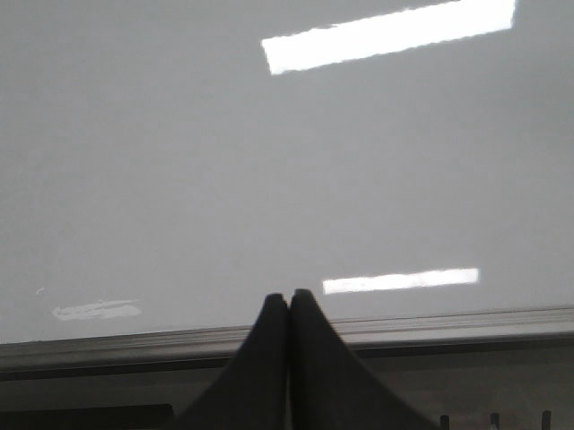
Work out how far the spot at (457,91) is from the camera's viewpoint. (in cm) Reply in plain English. 33.9 centimeters.
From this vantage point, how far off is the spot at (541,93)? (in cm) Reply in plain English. Estimated at 32.9 centimeters.
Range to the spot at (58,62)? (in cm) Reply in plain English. Roughly 40.9 centimeters.
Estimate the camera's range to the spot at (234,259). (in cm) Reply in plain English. Depth: 33.6 centimeters.
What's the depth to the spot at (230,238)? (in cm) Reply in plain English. Somewhere near 34.1 centimeters.
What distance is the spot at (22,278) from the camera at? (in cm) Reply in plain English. Approximately 36.4 centimeters.
